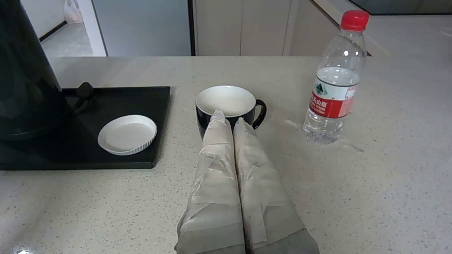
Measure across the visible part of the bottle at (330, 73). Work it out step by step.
Physical span ≈ 6.2 cm
Edge pixels: (316, 69), (358, 82)
Span in pixels = √((358 - 316)² + (82 - 69)²) = 44 px
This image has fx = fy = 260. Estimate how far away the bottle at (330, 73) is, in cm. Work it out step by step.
Distance = focal length × physical span / span in pixels = 260 × 6.2 / 44 = 36.6 cm
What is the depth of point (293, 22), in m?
1.853
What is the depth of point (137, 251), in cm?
31.9
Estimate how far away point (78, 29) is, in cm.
294.3
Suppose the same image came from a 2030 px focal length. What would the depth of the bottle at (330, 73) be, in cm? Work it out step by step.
Distance = focal length × physical span / span in pixels = 2030 × 6.2 / 44 = 286.0 cm
